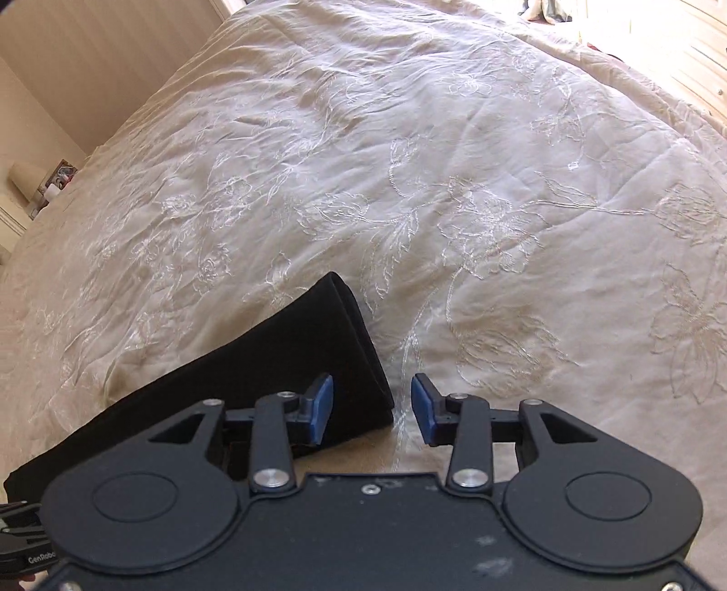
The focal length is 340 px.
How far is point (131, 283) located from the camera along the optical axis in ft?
1.213

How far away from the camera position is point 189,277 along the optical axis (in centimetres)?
32.4

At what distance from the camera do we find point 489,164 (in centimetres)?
25.8

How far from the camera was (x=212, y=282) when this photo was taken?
0.993 feet

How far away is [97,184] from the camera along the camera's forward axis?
72.2 centimetres

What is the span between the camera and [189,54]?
1.271 metres

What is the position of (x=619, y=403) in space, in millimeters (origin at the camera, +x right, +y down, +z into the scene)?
(135, 55, 145)

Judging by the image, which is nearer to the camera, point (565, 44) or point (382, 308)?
point (382, 308)

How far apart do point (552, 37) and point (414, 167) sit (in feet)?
1.222

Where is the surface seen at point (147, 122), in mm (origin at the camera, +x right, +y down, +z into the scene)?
(-698, -563, 771)

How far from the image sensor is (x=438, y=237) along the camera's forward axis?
241mm

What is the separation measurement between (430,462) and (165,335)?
280 millimetres

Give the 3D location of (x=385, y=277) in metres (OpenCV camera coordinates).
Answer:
(0.009, -0.018, 0.240)

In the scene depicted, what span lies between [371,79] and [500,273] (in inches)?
14.07

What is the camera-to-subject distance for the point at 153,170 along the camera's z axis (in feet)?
1.755

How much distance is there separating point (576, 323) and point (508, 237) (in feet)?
0.254

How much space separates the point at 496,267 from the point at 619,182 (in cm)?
12.9

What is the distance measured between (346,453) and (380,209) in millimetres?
188

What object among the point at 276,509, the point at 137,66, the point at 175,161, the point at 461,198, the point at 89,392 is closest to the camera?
the point at 276,509

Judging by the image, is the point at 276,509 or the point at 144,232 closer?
the point at 276,509

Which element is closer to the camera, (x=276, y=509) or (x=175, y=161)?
(x=276, y=509)

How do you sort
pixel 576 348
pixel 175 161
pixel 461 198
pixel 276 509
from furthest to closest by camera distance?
pixel 175 161 > pixel 461 198 > pixel 576 348 > pixel 276 509

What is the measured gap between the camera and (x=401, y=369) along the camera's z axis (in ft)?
0.676
